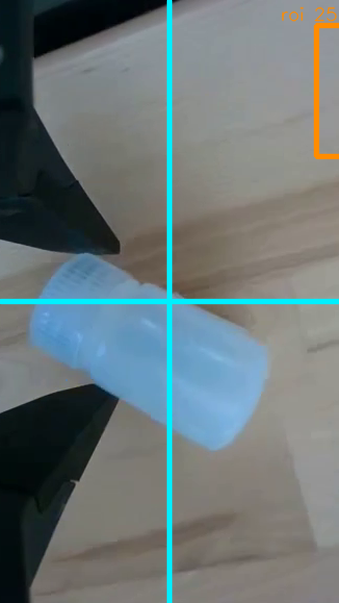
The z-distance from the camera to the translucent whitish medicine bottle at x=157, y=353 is 0.091 meters.
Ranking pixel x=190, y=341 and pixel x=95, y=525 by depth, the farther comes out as pixel x=95, y=525.
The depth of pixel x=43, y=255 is 0.121 meters.
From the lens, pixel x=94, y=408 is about 0.093 meters away.
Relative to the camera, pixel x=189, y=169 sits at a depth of 0.113 meters.
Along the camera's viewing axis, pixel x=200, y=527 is 0.122 meters out.
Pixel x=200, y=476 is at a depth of 0.121 meters.
